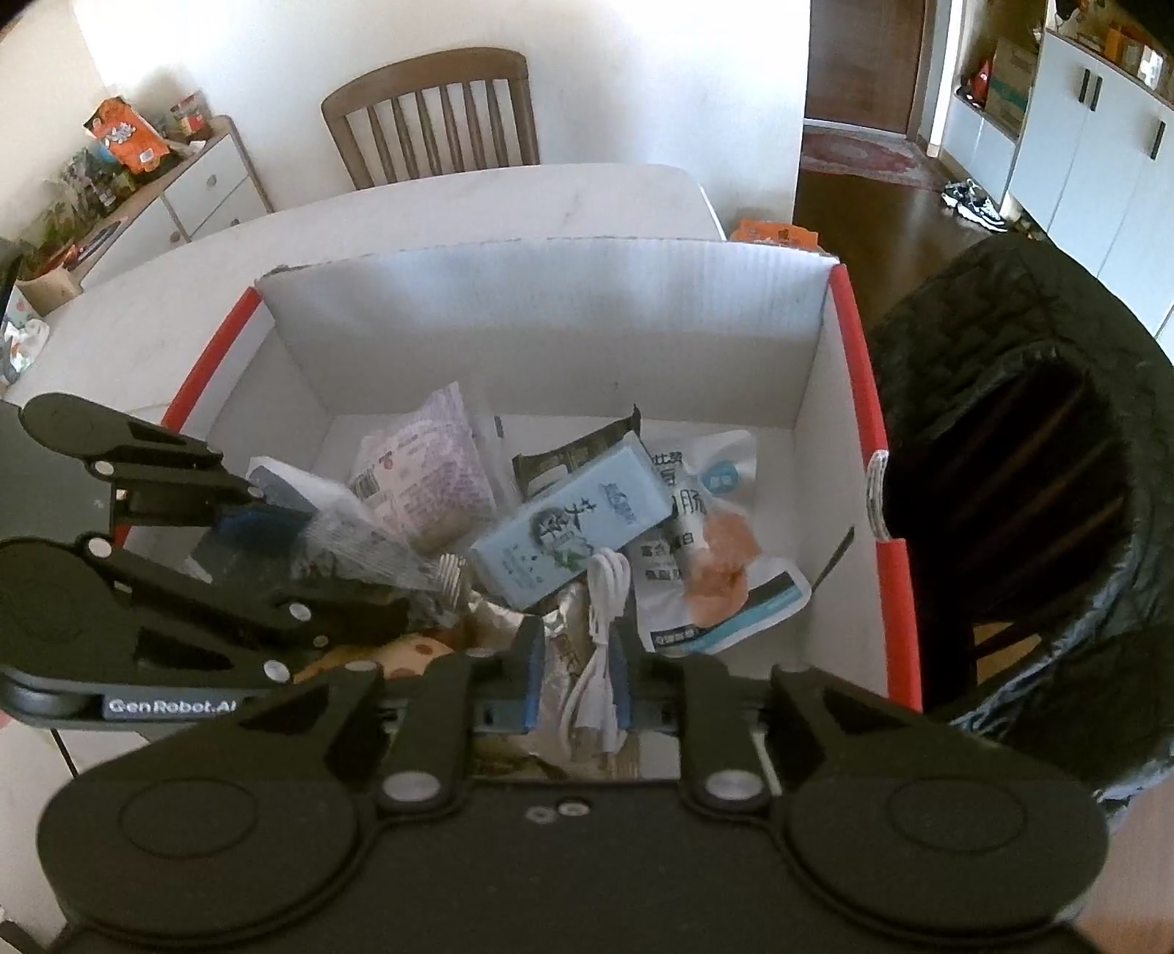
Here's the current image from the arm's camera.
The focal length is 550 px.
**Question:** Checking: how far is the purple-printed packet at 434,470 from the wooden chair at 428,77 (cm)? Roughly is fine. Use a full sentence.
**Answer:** The 3D distance between the purple-printed packet at 434,470 and the wooden chair at 428,77 comes to 107 cm.

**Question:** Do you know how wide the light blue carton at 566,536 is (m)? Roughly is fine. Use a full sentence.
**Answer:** Width-wise, the light blue carton at 566,536 comes in at 0.03 m.

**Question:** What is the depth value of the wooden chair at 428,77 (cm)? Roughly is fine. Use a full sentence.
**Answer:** The depth of the wooden chair at 428,77 is 83 cm.

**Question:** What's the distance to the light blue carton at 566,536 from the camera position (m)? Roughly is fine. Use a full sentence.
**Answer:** The light blue carton at 566,536 is at a depth of 0.20 m.

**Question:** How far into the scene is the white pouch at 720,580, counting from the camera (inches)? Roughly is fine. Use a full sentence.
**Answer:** The estimated depth of the white pouch at 720,580 from the camera is 9 in.

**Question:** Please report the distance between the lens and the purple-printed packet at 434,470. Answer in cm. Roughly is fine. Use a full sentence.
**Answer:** Measured from the camera, the purple-printed packet at 434,470 is 23 cm away.

